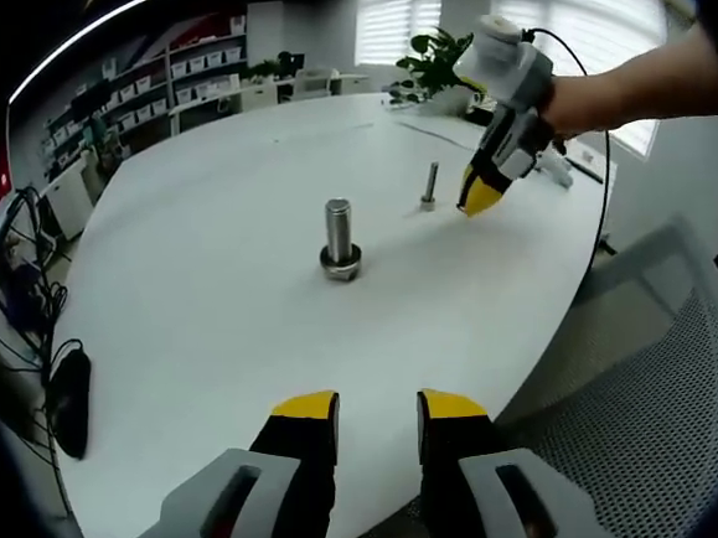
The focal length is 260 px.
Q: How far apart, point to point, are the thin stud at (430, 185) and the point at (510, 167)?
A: 11.1 centimetres
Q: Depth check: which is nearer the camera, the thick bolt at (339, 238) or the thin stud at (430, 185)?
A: the thick bolt
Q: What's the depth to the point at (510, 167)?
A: 19.1 centimetres
